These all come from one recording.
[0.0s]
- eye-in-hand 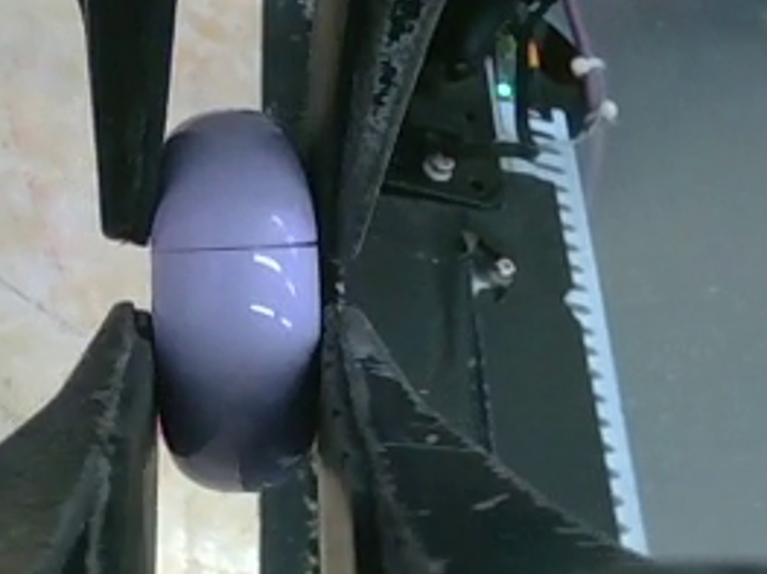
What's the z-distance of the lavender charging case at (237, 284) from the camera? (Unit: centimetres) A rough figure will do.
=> 13 cm.
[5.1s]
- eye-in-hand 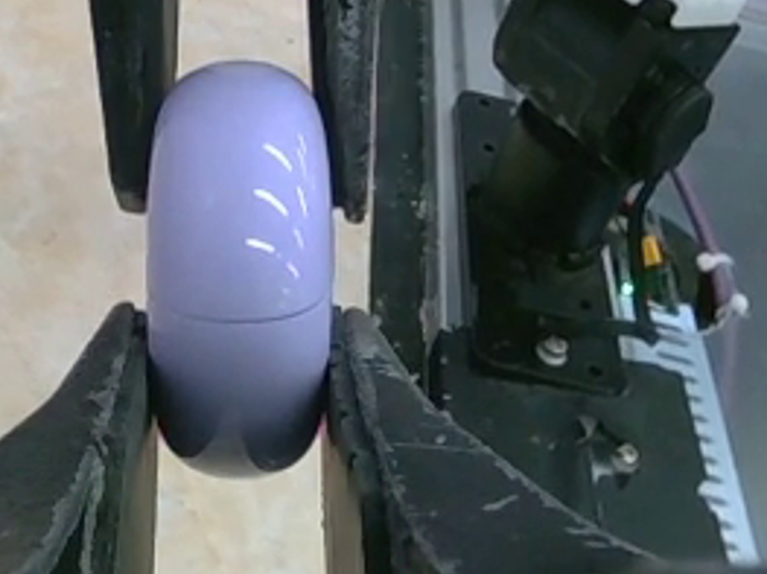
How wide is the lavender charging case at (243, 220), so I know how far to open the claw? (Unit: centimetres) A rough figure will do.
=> 2 cm.
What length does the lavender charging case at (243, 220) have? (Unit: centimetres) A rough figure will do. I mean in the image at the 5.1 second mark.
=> 5 cm.
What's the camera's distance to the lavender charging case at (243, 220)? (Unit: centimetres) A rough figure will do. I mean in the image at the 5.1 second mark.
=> 12 cm.
